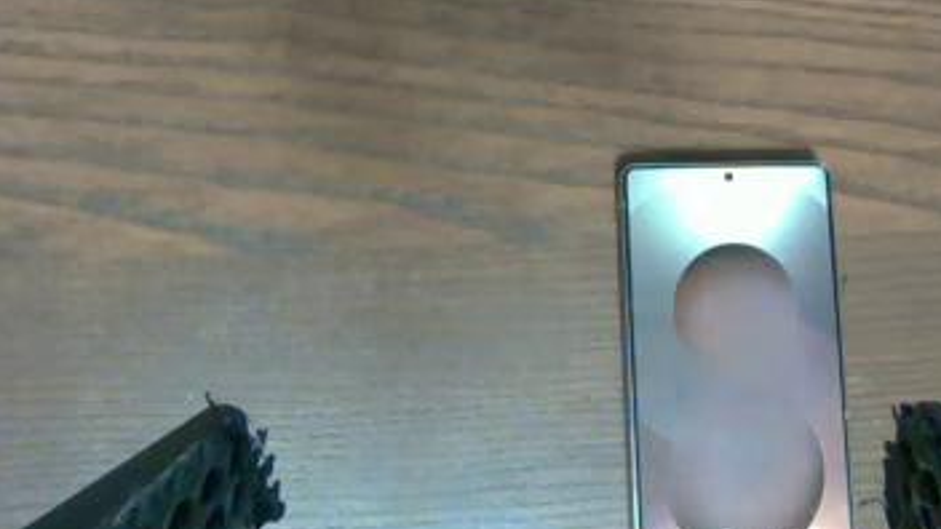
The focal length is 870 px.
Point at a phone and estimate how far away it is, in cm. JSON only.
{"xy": [728, 273], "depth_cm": 29.8}
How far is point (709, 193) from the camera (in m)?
0.301
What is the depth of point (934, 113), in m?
0.335
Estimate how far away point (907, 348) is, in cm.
31.8
